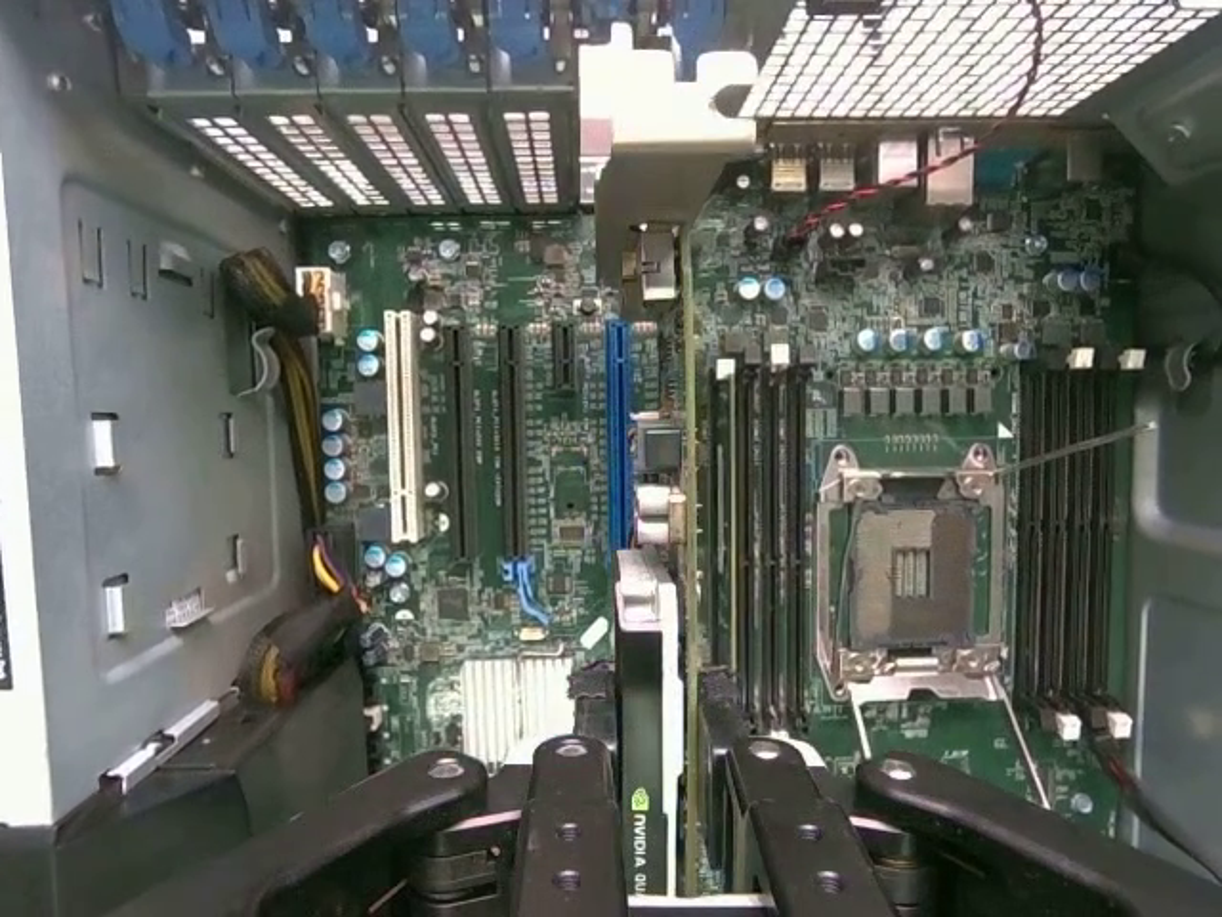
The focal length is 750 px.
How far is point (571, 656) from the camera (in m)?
0.297
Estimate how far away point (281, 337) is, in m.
0.253
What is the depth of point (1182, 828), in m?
0.281
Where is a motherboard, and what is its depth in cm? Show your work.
Pixel: (898, 352)
Opposite edges: (320, 457), (1123, 495)
Apparent size = sqrt((1123 - 320)^2 + (495 - 457)^2) = 804 px
True size: about 31.8 cm
Distance = focal length * true size / apparent size = 750 * 31.8 / 804 = 29.7 cm
